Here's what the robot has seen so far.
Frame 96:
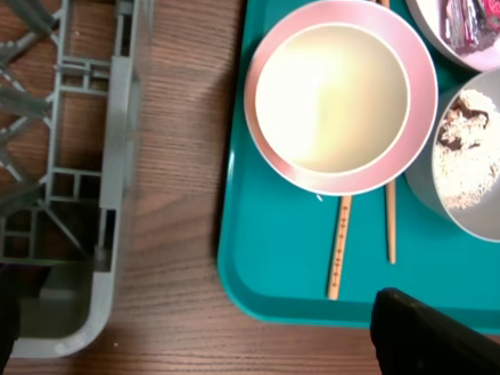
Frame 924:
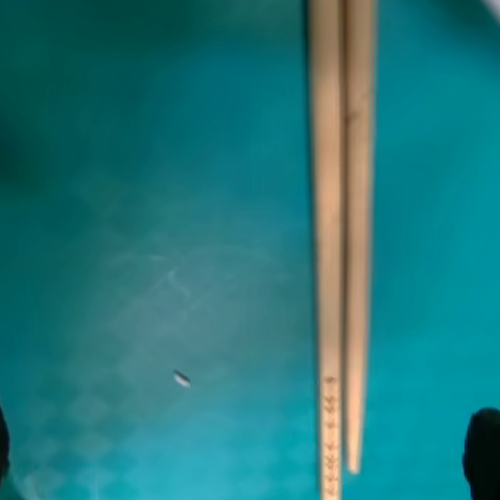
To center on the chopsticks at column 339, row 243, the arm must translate right.
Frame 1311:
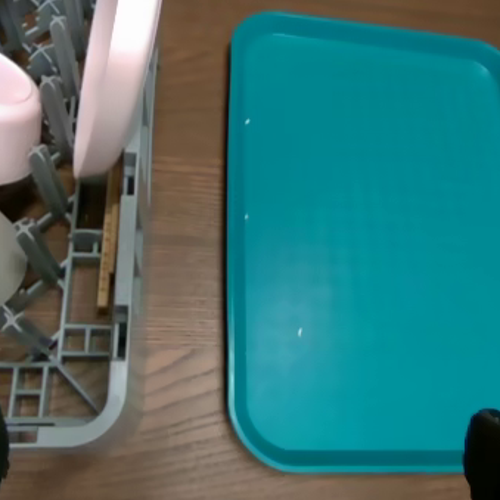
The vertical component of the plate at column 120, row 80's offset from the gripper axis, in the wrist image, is 5 cm up.
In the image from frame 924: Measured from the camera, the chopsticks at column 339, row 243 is 14 cm away.
